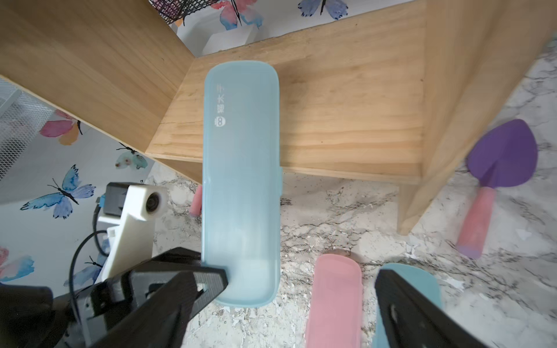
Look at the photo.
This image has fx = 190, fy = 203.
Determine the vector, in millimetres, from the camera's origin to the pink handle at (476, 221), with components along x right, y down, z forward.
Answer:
(266, 62, 262)
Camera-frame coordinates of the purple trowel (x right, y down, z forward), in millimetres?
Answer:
(340, -16, 297)
